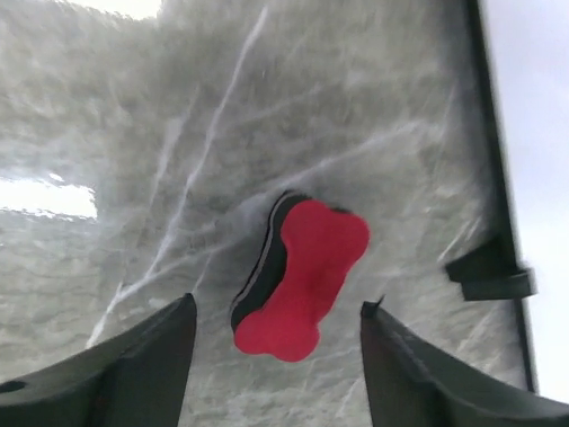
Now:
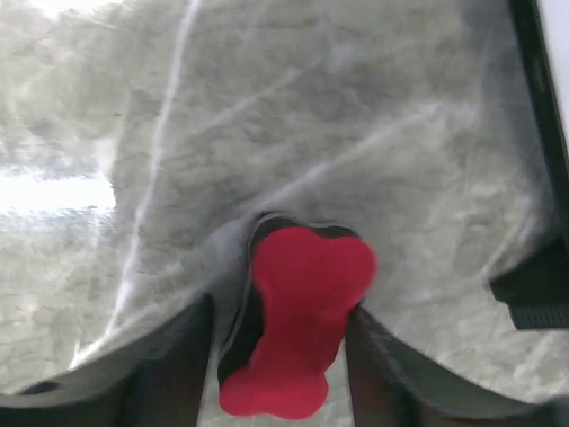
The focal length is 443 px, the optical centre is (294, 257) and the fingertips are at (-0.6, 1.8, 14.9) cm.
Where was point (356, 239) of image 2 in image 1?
[355, 213]
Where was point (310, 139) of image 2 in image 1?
[324, 137]
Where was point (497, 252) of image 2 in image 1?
[451, 243]
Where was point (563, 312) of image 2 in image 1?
[498, 286]
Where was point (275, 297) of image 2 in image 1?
[294, 254]
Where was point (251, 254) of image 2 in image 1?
[276, 220]
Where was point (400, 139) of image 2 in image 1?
[389, 145]
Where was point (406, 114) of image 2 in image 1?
[394, 127]
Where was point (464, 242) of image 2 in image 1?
[428, 231]
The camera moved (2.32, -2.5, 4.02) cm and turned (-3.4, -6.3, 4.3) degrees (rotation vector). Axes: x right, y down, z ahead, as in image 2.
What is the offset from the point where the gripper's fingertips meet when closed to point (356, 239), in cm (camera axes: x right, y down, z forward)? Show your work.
Match in image 1: (355, 213)
Lens distortion: small
Corrected for the turn = (355, 213) rotated by (3.4, 6.3, -4.3) degrees = (402, 179)
Parallax in y = 179 - 239 = -60 px
Pixels from centre = 179 - 257 = -78 px
Depth = (focal length * move down - pixels from centre * move ahead) / parallax = (443 * (-2.5) - (-78) * 4.02) / (-60) = (-1107.5 - (-313.56)) / (-60) = -793.94 / (-60) = 13.2 cm
Right of the camera = (x - centre x) * depth / focal length = (356 - 294) * 13.2 / 443 = 1.8 cm
Down from the camera = (y - centre y) * depth / focal length = (239 - 257) * 13.2 / 443 = -0.5 cm
From the fingertips = (right, down, depth) - fingertips = (1.8, -0.5, 13.2) - (-0.6, 1.8, 14.9) = (2.4, -2.3, -1.7) cm
Is that point where the fingertips would close? no
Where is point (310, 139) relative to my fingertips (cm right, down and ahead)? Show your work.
Match in image 1: (324, 137)
Lens distortion: small
Corrected for the turn = (324, 137) rotated by (3.4, 6.3, -4.3) degrees = (364, 103)
Parallax in x = 364 - 310 = 54 px
Pixels from centre = 364 - 294 = 70 px
Depth = (focal length * move right - pixels from centre * move ahead) / parallax = (443 * 2.32 - 70 * 4.02) / 54 = (1027.76 - 281.4) / 54 = 746.36 / 54 = 13.8 cm
Right of the camera = (x - centre x) * depth / focal length = (310 - 294) * 13.8 / 443 = 0.5 cm
Down from the camera = (y - centre y) * depth / focal length = (139 - 257) * 13.8 / 443 = -3.7 cm
From the fingertips = (right, down, depth) - fingertips = (0.5, -3.7, 13.8) - (-0.6, 1.8, 14.9) = (1.1, -5.5, -1.1) cm
Is that point where the fingertips would close? no
